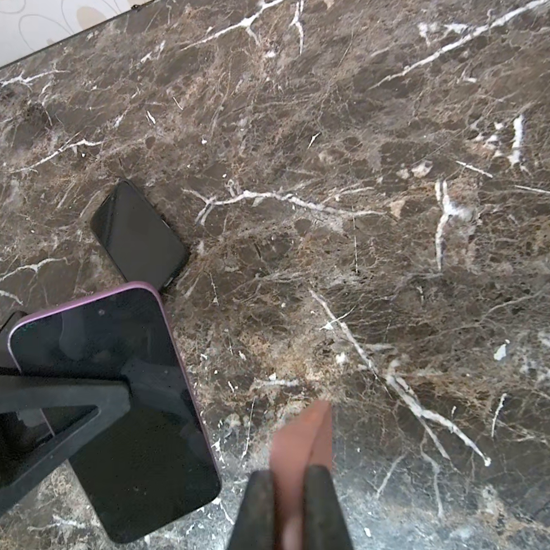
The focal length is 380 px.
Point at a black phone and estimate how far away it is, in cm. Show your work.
Position in the image: (144, 246)
Edge pixels: (111, 259), (162, 217)
Size in the image = sqrt((162 - 111)**2 + (259 - 217)**2) = 66 px
Physical size ~ 7.6 cm
Depth = focal length * physical size / size in the image = 380 * 7.6 / 66 = 43.8 cm
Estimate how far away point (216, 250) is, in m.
0.378
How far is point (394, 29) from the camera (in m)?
0.360
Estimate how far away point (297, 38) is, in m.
0.409
